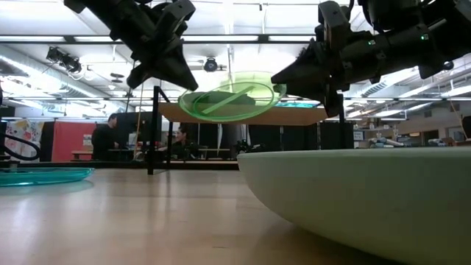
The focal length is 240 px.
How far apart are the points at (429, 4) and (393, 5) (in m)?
0.052
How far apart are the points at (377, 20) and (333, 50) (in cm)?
11.4
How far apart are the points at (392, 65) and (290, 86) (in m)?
0.135
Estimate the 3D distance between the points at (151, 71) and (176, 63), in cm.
4.1
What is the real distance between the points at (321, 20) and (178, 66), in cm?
21.3
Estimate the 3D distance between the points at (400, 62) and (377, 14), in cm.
7.4
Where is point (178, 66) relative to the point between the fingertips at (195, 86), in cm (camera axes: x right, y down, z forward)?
-2.2, -2.6, -2.5
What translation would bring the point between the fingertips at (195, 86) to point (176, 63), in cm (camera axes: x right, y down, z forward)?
-2.5, -3.1, -2.4
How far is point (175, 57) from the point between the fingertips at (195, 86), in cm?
5.5
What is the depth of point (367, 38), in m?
0.323
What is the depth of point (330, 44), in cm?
27.2
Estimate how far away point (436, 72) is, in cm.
30.5
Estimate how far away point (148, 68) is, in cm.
38.6
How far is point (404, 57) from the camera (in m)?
0.308
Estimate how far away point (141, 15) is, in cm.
35.0
